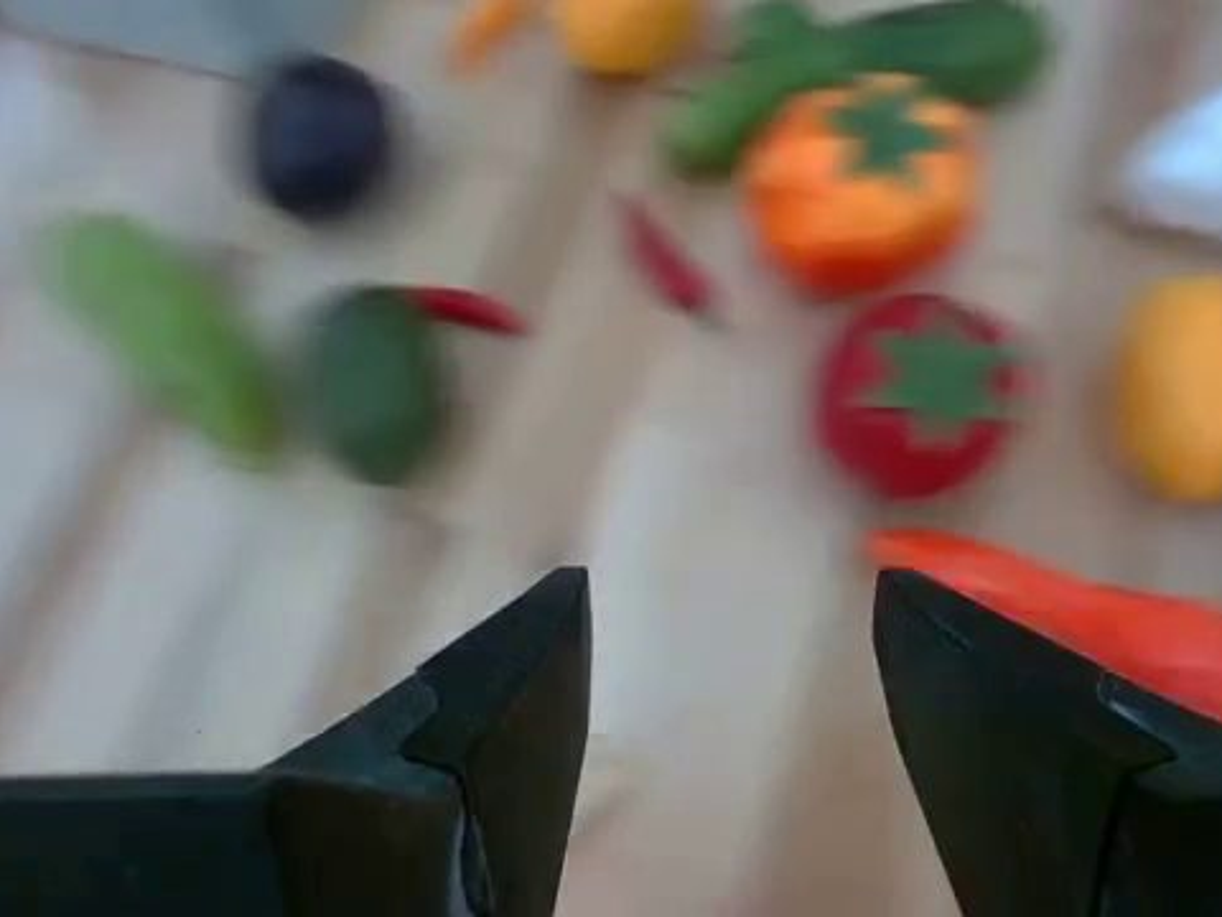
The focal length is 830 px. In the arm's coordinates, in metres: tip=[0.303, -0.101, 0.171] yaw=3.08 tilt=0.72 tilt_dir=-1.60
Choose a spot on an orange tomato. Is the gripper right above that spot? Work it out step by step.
Orange tomato: pixel (861, 161)
Going straight down, the gripper lands at: (707, 716)
Gap right in the image ~ 0.055 m
Gap up in the image ~ 0.172 m
Image right, in the arm's axes = (cos(yaw), sin(yaw)) = (cos(3.08), sin(3.08)) = (-0.998, 0.062)
Image up, in the arm's axes = (-sin(yaw), cos(yaw)) = (-0.062, -0.998)
Move = gap right * image right + gap up * image up = 0.055 * (-0.998, 0.062) + 0.172 * (-0.062, -0.998) = (-0.066, -0.168) m
New position = tip + move = (0.303, -0.101) + (-0.066, -0.168) = (0.237, -0.269) m
Length of the move = sqrt((-0.066)**2 + (-0.168)**2) = 0.180 m
Lined up (within 0.02 m)? 0.180 >= 0.02, so no
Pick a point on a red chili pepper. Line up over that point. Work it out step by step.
Red chili pepper: pixel (681, 281)
Going straight down, the gripper lands at: (707, 716)
Gap right in the image ~ -0.007 m
Gap up in the image ~ 0.162 m
Image right, in the arm's axes = (cos(yaw), sin(yaw)) = (cos(3.08), sin(3.08)) = (-0.998, 0.062)
Image up, in the arm's axes = (-sin(yaw), cos(yaw)) = (-0.062, -0.998)
Move = gap right * image right + gap up * image up = -0.007 * (-0.998, 0.062) + 0.162 * (-0.062, -0.998) = (-0.003, -0.162) m
New position = tip + move = (0.303, -0.101) + (-0.003, -0.162) = (0.300, -0.263) m
Length of the move = sqrt((-0.003)**2 + (-0.162)**2) = 0.162 m
Lined up before moving (within 0.02 m)? 0.162 >= 0.02, so no
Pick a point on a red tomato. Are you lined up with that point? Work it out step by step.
Red tomato: pixel (922, 380)
Going straight down, the gripper lands at: (707, 716)
Gap right in the image ~ 0.065 m
Gap up in the image ~ 0.090 m
Image right, in the arm's axes = (cos(yaw), sin(yaw)) = (cos(3.08), sin(3.08)) = (-0.998, 0.062)
Image up, in the arm's axes = (-sin(yaw), cos(yaw)) = (-0.062, -0.998)
Move = gap right * image right + gap up * image up = 0.065 * (-0.998, 0.062) + 0.090 * (-0.062, -0.998) = (-0.070, -0.086) m
New position = tip + move = (0.303, -0.101) + (-0.070, -0.086) = (0.233, -0.187) m
Length of the move = sqrt((-0.070)**2 + (-0.086)**2) = 0.111 m
Lined up (within 0.02 m)? 0.111 >= 0.02, so no
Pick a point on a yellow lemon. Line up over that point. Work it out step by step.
Yellow lemon: pixel (1218, 365)
Going straight down, the gripper lands at: (707, 716)
Gap right in the image ~ 0.158 m
Gap up in the image ~ 0.098 m
Image right, in the arm's axes = (cos(yaw), sin(yaw)) = (cos(3.08), sin(3.08)) = (-0.998, 0.062)
Image up, in the arm's axes = (-sin(yaw), cos(yaw)) = (-0.062, -0.998)
Move = gap right * image right + gap up * image up = 0.158 * (-0.998, 0.062) + 0.098 * (-0.062, -0.998) = (-0.164, -0.088) m
New position = tip + move = (0.303, -0.101) + (-0.164, -0.088) = (0.139, -0.189) m
Length of the move = sqrt((-0.164)**2 + (-0.088)**2) = 0.186 m
Lined up before moving (within 0.02 m)? 0.186 >= 0.02, so no
